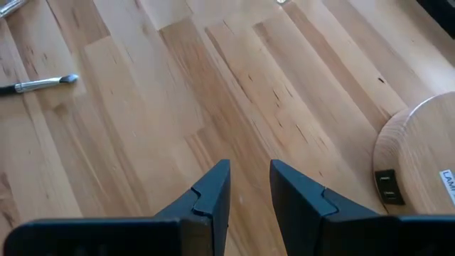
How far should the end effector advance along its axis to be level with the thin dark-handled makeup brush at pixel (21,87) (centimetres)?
12.1 cm
